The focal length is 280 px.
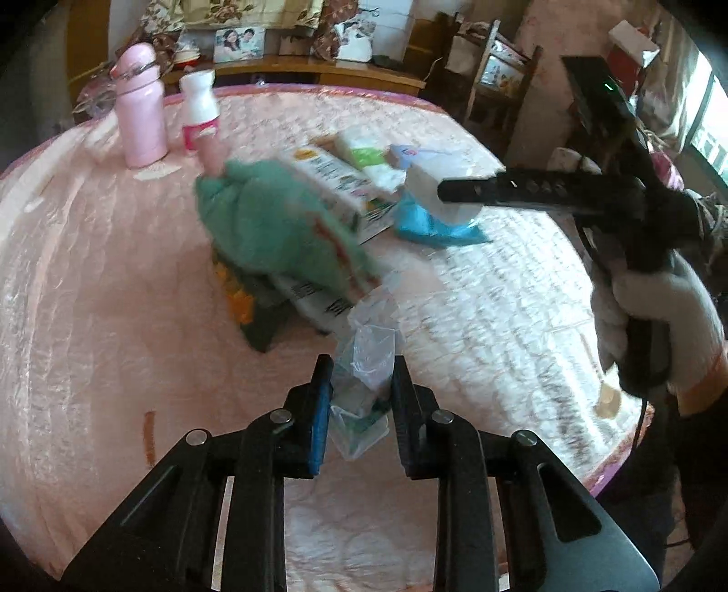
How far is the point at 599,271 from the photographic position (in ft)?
0.40

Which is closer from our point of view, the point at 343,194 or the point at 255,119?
the point at 343,194

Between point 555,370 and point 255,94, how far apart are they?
673mm

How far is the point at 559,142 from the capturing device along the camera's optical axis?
1191mm

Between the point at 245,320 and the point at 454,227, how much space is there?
192 mm

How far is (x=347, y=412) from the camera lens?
0.10m

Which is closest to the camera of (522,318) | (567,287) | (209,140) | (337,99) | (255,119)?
(209,140)

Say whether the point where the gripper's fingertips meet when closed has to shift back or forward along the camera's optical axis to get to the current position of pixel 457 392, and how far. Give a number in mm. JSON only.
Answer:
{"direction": "forward", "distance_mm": 44}

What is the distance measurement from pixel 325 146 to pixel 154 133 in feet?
0.74

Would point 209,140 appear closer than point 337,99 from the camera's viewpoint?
Yes

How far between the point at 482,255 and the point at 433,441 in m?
0.24

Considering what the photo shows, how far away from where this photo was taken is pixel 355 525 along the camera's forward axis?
0.12m

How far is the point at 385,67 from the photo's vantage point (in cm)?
116.0

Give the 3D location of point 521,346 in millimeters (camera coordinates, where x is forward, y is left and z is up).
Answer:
(208, -137, -41)

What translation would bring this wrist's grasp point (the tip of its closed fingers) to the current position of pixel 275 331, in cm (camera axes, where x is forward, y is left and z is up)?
(4.3, 5.4, 1.3)

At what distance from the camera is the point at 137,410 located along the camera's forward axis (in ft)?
0.40

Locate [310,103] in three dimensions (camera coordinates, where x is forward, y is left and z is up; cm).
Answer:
(44.2, 9.6, 37.6)

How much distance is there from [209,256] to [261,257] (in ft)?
0.31

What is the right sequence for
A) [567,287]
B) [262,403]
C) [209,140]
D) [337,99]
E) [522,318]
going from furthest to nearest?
[337,99] > [567,287] > [522,318] > [262,403] > [209,140]

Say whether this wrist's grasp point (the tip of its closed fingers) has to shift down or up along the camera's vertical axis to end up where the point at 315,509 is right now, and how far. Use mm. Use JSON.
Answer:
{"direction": "down", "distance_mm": 78}

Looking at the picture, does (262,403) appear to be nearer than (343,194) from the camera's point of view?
Yes

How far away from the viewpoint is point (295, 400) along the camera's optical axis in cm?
8.6

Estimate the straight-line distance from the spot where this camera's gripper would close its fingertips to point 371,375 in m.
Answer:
0.03

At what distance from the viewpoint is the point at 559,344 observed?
0.22 meters

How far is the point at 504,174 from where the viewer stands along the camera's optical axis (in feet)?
0.39

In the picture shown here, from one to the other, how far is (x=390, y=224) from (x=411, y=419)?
0.20 metres

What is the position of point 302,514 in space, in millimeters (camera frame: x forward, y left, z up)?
(114, 31, -115)
